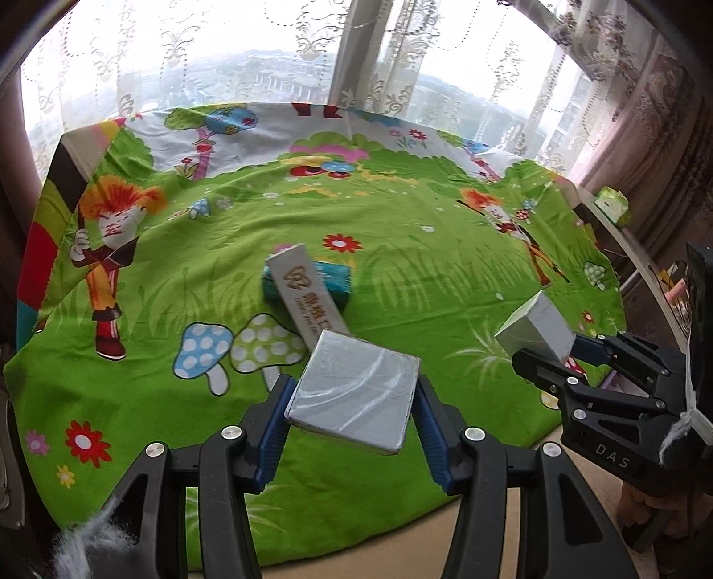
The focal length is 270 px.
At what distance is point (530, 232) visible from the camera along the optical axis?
43.4 centimetres

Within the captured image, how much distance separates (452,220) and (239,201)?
0.296 metres

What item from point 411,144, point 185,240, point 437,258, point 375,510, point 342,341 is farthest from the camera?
point 411,144

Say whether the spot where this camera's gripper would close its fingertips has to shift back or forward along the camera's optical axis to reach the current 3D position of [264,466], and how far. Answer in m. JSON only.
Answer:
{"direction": "back", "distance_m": 0.061}

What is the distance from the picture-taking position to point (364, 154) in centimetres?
45.5

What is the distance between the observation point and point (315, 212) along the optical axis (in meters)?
0.308

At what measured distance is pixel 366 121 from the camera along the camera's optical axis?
0.483 m

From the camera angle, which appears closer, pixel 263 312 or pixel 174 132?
pixel 263 312

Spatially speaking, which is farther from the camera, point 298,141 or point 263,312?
point 298,141

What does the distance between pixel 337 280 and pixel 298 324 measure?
0.050 metres

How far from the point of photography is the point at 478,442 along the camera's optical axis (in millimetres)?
70

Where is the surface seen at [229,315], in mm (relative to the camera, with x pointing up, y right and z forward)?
(-6, -98, 204)

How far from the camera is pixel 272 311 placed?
0.705 ft

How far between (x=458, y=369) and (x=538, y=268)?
0.887 ft

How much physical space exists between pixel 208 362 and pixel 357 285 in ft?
0.472

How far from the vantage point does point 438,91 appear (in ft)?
1.544

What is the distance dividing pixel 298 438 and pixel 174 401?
3.44 inches

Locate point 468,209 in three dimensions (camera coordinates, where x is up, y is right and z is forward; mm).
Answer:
(165, 196, 412)

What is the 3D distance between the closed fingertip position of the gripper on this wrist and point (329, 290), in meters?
0.092

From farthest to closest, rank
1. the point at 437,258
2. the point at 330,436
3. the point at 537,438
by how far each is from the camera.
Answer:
the point at 437,258 → the point at 537,438 → the point at 330,436

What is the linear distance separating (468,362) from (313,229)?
0.207m

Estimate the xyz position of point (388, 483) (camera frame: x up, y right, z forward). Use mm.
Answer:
(-114, 24, 152)

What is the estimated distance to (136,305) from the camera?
0.183 meters

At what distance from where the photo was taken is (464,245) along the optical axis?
1.093 feet

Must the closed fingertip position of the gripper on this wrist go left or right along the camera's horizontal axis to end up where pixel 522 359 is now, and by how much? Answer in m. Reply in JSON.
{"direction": "right", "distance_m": 0.107}

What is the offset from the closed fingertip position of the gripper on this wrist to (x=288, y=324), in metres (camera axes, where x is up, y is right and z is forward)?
(0.021, -0.049, 0.080)

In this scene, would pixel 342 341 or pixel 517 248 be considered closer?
pixel 342 341
